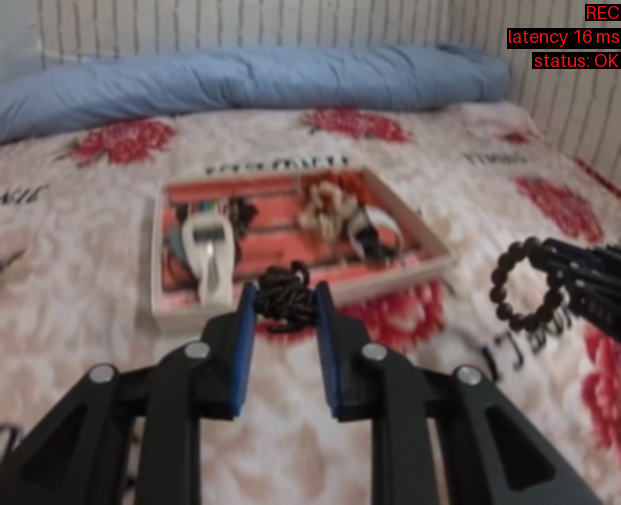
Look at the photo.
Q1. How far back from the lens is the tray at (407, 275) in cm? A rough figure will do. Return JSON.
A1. {"value_cm": 32}

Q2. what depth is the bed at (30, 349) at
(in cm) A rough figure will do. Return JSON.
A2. {"value_cm": 21}

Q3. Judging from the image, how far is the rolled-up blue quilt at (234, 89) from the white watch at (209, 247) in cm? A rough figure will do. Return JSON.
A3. {"value_cm": 59}

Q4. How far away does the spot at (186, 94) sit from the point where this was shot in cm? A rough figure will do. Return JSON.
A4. {"value_cm": 68}

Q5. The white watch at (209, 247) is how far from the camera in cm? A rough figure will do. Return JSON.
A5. {"value_cm": 31}

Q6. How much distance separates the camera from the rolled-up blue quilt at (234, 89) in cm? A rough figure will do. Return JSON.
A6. {"value_cm": 72}

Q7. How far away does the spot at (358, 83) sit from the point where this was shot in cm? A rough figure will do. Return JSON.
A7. {"value_cm": 82}

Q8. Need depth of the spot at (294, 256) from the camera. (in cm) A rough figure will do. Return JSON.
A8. {"value_cm": 36}

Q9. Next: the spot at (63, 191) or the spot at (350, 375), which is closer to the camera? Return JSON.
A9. {"value": "spot at (350, 375)"}

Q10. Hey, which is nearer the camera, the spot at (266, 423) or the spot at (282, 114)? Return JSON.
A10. {"value": "spot at (266, 423)"}

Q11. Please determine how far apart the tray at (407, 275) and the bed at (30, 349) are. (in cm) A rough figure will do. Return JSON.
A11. {"value_cm": 40}

